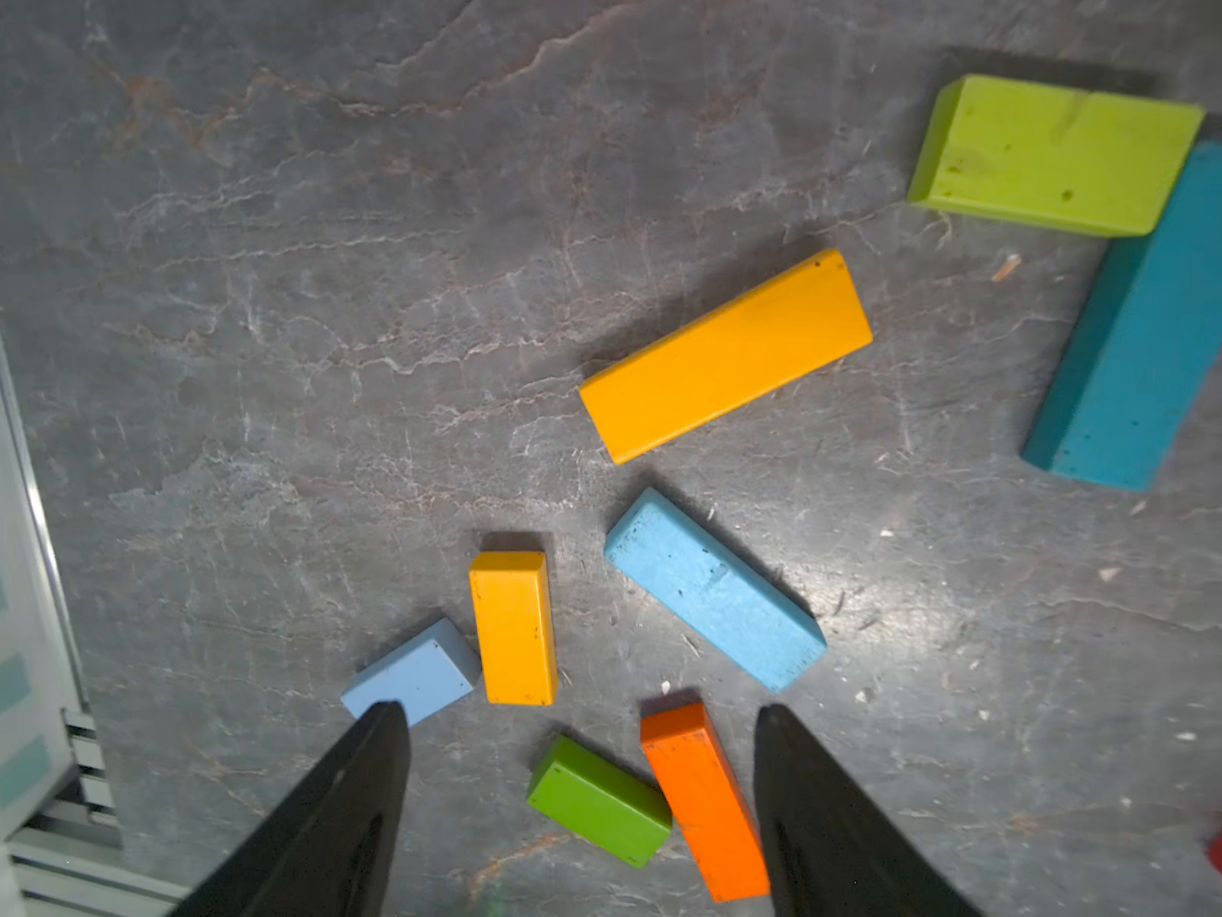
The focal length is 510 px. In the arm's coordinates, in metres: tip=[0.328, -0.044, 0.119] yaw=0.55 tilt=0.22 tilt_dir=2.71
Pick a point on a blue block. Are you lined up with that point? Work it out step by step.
Blue block: at (663, 549)
Spot straight below the gripper: (611, 499)
Offset right in the picture ~ 0.020 m
Offset up in the picture ~ -0.011 m
Picture right, in the arm's axes = (cos(yaw), sin(yaw)) = (cos(0.55), sin(0.55)) = (0.853, 0.523)
Picture up, in the arm's axes = (-sin(yaw), cos(yaw)) = (-0.523, 0.853)
Move = offset right * picture right + offset up * picture up = 0.020 * (0.853, 0.523) + (-0.011) * (-0.523, 0.853) = (0.023, 0.001) m
Target = tip + move = (0.328, -0.044) + (0.023, 0.001) = (0.351, -0.043) m
Length of the move = sqrt(0.023**2 + 0.001**2) = 0.023 m
Lined up (within 0.02 m)? 0.023 >= 0.02, so no
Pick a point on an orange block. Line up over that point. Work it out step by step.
Orange block: at (678, 737)
Spot straight below the gripper: (611, 499)
Offset right in the picture ~ 0.029 m
Offset up in the picture ~ -0.092 m
Picture right, in the arm's axes = (cos(yaw), sin(yaw)) = (cos(0.55), sin(0.55)) = (0.853, 0.523)
Picture up, in the arm's axes = (-sin(yaw), cos(yaw)) = (-0.523, 0.853)
Move = offset right * picture right + offset up * picture up = 0.029 * (0.853, 0.523) + (-0.092) * (-0.523, 0.853) = (0.073, -0.063) m
Target = tip + move = (0.328, -0.044) + (0.073, -0.063) = (0.401, -0.107) m
Length of the move = sqrt(0.073**2 + (-0.063)**2) = 0.096 m
Lined up already (within 0.02 m)? 0.096 >= 0.02, so no
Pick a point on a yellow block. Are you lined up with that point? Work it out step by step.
Yellow block: at (790, 326)
Spot straight below the gripper: (611, 499)
Offset right in the picture ~ 0.056 m
Offset up in the picture ~ 0.063 m
Picture right, in the arm's axes = (cos(yaw), sin(yaw)) = (cos(0.55), sin(0.55)) = (0.853, 0.523)
Picture up, in the arm's axes = (-sin(yaw), cos(yaw)) = (-0.523, 0.853)
Move = offset right * picture right + offset up * picture up = 0.056 * (0.853, 0.523) + 0.063 * (-0.523, 0.853) = (0.015, 0.083) m
Target = tip + move = (0.328, -0.044) + (0.015, 0.083) = (0.343, 0.039) m
Length of the move = sqrt(0.015**2 + 0.083**2) = 0.084 m
Lined up (within 0.02 m)? 0.084 >= 0.02, so no
